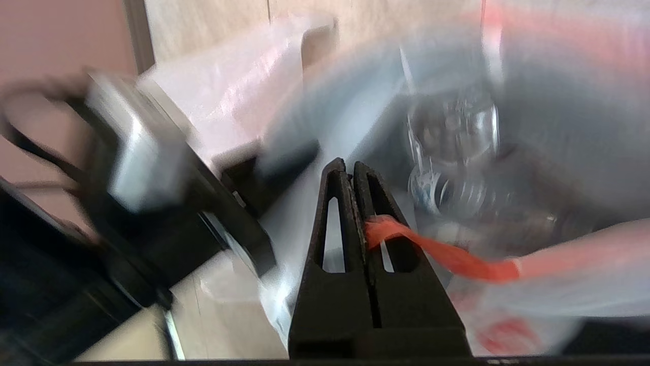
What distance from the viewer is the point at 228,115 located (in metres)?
0.45

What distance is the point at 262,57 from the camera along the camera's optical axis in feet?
1.42

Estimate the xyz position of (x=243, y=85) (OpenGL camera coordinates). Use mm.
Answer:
(-114, 134, -443)

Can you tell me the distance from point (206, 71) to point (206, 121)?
7.3 cm

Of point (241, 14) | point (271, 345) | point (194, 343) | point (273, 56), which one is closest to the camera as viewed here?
point (273, 56)

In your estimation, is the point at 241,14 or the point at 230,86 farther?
the point at 241,14

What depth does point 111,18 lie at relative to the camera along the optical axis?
0.59m

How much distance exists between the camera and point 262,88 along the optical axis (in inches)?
17.36

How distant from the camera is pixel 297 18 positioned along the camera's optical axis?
1.575 feet

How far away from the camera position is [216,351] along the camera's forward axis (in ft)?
2.66

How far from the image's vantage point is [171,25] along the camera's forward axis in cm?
61.7

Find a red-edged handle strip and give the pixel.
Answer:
(436, 254)

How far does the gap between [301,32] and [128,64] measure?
39.8 cm

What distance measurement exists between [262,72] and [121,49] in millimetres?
362

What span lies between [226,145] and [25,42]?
1.177 feet

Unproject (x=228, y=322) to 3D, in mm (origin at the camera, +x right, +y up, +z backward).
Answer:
(-231, -322, -762)

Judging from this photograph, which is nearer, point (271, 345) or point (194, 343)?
point (271, 345)

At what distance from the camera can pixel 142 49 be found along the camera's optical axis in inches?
25.19
